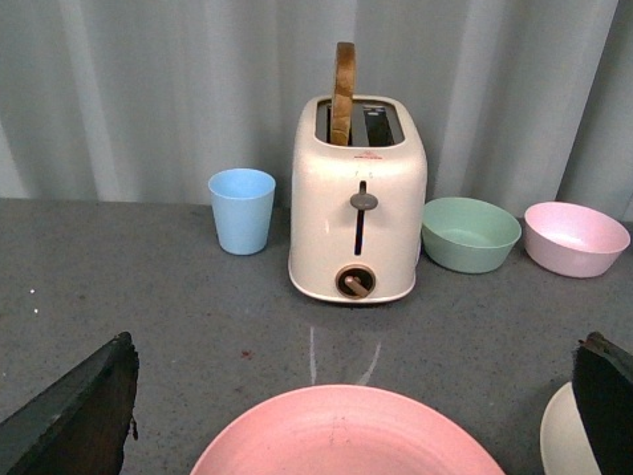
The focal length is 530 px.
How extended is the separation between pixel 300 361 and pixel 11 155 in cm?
50.0

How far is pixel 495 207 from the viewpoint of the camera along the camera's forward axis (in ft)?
2.25

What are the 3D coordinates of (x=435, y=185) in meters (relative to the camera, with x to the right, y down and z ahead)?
(0.161, -0.071, 0.718)

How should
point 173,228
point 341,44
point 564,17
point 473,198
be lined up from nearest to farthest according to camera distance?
point 341,44 → point 564,17 → point 173,228 → point 473,198

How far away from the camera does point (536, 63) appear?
2.081ft

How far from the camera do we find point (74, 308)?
1.776 ft

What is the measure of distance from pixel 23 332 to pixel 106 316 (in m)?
0.08

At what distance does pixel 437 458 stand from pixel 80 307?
0.38m

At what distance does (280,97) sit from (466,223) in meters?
0.29

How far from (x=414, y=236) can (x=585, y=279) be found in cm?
25.2

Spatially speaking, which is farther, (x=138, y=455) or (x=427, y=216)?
(x=427, y=216)

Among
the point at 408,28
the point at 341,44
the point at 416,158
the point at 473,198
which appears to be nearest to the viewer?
the point at 416,158

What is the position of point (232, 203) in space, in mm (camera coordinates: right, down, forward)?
(-94, -38, 593)

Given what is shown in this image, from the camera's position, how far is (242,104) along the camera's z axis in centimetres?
67.1

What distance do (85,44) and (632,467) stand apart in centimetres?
67.3

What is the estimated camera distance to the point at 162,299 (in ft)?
1.84

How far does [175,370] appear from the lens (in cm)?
47.4

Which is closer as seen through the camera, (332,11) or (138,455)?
(138,455)

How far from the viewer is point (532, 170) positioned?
27.37 inches

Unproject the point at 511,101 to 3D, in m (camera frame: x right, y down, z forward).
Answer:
(0.248, -0.173, 0.677)

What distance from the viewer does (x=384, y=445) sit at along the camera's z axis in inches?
16.41

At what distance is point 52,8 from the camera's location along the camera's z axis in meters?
0.61

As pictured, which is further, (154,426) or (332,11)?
(332,11)
